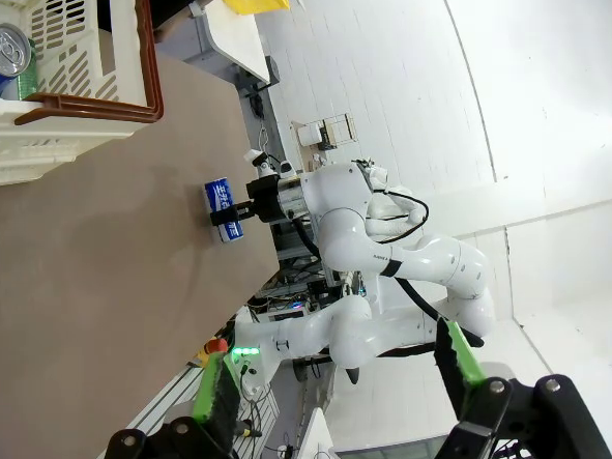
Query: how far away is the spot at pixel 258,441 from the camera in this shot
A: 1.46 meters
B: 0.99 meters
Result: B
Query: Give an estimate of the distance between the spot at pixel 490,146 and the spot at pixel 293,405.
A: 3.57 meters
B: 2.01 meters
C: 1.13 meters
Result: A
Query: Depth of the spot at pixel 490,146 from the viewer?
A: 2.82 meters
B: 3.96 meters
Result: B
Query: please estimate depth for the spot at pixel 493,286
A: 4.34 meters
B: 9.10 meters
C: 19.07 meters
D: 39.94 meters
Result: A
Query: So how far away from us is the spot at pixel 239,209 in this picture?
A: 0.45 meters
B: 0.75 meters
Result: B
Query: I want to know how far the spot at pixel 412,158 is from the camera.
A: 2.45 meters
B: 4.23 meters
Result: B
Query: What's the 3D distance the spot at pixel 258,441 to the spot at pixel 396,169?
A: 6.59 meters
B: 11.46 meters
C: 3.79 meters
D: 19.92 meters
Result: C
